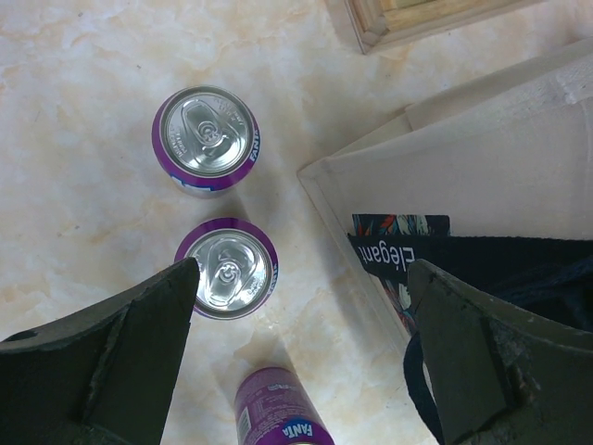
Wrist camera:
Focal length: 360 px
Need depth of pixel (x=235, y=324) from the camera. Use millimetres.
328 mm
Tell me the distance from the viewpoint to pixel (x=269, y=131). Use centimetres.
33.2 cm
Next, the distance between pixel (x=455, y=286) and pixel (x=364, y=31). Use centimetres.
30.0 cm
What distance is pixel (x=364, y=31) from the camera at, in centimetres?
33.5 cm
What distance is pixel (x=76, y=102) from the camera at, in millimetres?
293 mm
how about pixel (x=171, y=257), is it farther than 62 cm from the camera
no
